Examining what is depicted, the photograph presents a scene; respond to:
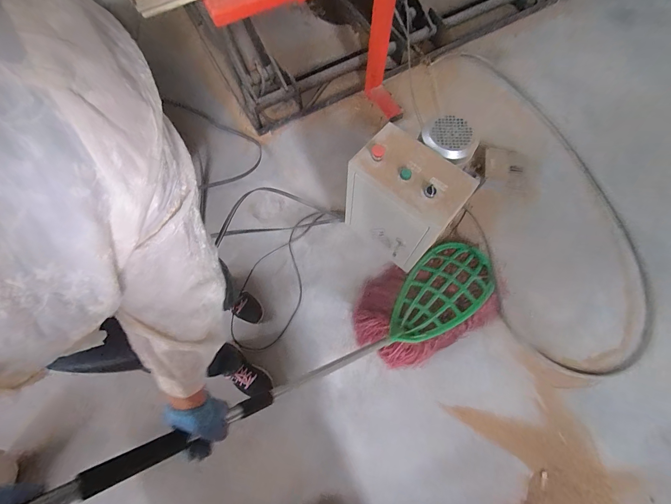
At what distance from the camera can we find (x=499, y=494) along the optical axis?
1.081 metres

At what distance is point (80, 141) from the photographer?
15.2 cm

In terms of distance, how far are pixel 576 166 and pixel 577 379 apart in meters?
0.974

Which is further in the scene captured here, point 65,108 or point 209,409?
point 209,409

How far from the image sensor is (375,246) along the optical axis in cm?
129.0

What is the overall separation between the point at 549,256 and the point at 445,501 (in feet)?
3.481

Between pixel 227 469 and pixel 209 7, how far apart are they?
1596 millimetres

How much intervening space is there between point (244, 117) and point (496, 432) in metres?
1.778

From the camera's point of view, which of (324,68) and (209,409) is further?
(324,68)

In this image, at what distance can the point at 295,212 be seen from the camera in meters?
1.418

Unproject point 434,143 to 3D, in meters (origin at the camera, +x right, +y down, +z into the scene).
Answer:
(0.279, -0.307, 0.892)

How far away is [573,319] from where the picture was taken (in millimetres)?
1308

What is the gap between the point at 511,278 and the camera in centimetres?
137.4

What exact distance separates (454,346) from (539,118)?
49.25 inches

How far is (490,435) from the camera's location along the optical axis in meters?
1.131

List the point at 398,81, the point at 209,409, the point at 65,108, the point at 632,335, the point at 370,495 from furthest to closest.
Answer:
1. the point at 398,81
2. the point at 632,335
3. the point at 370,495
4. the point at 209,409
5. the point at 65,108

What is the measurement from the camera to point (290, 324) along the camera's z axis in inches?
50.21

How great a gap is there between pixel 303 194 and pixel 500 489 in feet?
4.439

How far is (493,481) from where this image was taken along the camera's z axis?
1090 millimetres

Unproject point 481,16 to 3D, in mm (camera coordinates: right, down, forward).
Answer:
(873, -1413, 1891)

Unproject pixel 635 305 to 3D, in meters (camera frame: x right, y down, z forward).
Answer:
(1.215, 0.217, 1.278)

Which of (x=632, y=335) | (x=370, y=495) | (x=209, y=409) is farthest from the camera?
(x=632, y=335)
